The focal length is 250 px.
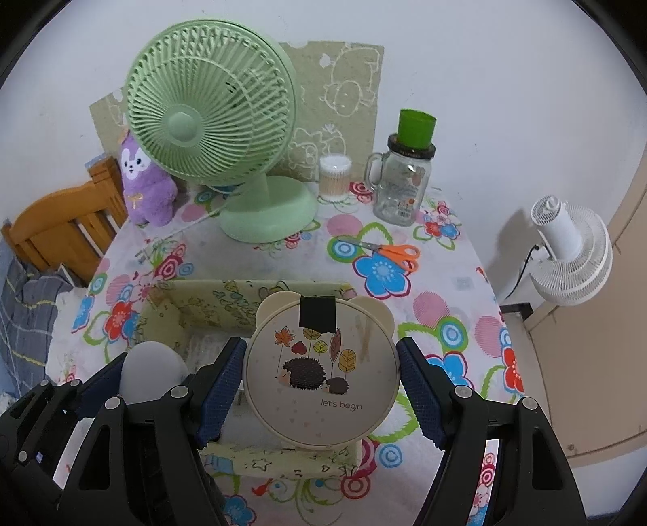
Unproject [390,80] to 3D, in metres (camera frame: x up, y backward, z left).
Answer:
(0.336, -0.316, -0.117)

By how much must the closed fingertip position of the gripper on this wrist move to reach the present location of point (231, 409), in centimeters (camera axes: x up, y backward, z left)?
(-10.1, -9.1, 9.4)

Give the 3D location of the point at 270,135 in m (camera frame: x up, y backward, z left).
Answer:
(0.140, -0.214, 0.051)

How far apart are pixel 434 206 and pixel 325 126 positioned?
0.842 feet

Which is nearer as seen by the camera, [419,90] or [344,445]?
[344,445]

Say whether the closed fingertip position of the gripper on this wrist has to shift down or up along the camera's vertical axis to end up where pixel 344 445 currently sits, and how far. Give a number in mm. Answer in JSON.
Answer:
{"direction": "down", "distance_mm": 39}

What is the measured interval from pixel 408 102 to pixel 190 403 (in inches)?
19.52

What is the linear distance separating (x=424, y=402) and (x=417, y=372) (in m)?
0.01

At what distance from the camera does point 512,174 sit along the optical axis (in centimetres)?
44.3

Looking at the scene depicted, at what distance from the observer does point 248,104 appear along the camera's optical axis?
0.572 ft

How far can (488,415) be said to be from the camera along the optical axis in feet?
0.19

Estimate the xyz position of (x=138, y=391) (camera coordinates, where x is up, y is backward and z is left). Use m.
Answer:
(-0.061, -0.096, 0.098)

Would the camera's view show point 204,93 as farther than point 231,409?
No

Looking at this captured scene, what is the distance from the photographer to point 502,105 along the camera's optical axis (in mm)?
311

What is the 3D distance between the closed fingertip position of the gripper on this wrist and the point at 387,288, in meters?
0.21

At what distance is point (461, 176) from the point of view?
0.47 metres

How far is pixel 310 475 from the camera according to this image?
12.0 centimetres

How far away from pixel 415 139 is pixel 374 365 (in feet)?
0.99

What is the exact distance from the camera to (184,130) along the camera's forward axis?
0.18 metres

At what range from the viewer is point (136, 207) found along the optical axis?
36.5 cm

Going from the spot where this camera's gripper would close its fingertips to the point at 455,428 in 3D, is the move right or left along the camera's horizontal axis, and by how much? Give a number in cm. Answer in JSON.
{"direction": "right", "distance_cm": 4.1}

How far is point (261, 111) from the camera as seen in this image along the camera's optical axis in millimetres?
186

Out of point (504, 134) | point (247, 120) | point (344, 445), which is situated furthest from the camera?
point (504, 134)

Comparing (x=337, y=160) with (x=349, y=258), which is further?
(x=337, y=160)

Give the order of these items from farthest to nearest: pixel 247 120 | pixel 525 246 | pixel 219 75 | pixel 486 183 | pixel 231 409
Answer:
pixel 525 246 > pixel 486 183 > pixel 231 409 > pixel 247 120 > pixel 219 75

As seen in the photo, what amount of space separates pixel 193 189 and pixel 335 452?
540 mm

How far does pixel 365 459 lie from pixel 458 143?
55.5cm
